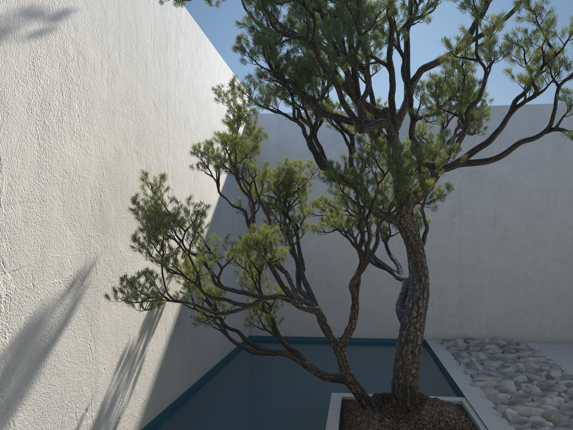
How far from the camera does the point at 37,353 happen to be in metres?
2.14

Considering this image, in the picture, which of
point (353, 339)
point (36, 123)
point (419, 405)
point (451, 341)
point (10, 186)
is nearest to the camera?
point (10, 186)

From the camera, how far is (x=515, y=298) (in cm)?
596

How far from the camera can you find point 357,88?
9.80 ft

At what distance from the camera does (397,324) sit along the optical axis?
241 inches

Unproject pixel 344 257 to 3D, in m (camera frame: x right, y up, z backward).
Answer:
(0.71, -0.51, -6.26)

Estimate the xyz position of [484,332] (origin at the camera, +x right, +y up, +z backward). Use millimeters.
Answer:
(2337, -1382, -5987)

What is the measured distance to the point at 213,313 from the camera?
275cm

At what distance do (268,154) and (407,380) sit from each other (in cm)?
386

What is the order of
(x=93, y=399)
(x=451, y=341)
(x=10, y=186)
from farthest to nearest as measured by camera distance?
(x=451, y=341) > (x=93, y=399) > (x=10, y=186)

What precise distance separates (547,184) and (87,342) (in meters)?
5.37

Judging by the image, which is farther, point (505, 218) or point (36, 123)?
point (505, 218)

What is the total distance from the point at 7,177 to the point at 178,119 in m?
2.05

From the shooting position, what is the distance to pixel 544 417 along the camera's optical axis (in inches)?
131

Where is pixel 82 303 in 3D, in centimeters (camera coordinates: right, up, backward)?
(-100, -43, -251)

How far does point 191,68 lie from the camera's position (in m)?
4.30

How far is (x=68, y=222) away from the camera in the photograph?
7.92ft

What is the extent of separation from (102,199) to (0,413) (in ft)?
3.91

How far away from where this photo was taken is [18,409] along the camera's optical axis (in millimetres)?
2001

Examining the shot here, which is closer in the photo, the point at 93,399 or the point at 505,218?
the point at 93,399

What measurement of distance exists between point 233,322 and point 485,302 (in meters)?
2.96

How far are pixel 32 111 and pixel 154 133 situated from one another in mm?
1311

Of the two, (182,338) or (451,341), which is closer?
(182,338)
